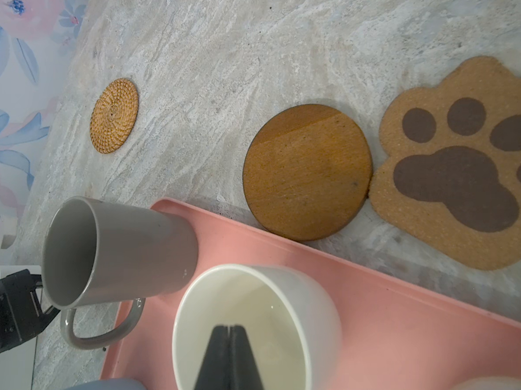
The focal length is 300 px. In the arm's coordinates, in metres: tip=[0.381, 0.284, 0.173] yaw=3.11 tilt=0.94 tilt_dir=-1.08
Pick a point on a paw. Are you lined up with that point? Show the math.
Paw: pixel (486, 166)
Going straight down, the gripper lands at: (305, 315)
Gap right in the picture: about 0.098 m
Gap up in the picture: about 0.078 m
Picture right, in the arm's axes = (cos(yaw), sin(yaw)) = (cos(3.11), sin(3.11)) = (-1.000, 0.032)
Picture up, in the arm's axes = (-sin(yaw), cos(yaw)) = (-0.032, -1.000)
Move = gap right * picture right + gap up * picture up = 0.098 * (-1.000, 0.032) + 0.078 * (-0.032, -1.000) = (-0.100, -0.075) m
Target = tip + move = (0.381, 0.284) + (-0.100, -0.075) = (0.281, 0.209) m
Length of the move = sqrt((-0.100)^2 + (-0.075)^2) = 0.125 m
Lined up (within 0.02 m)? 0.125 >= 0.02, so no
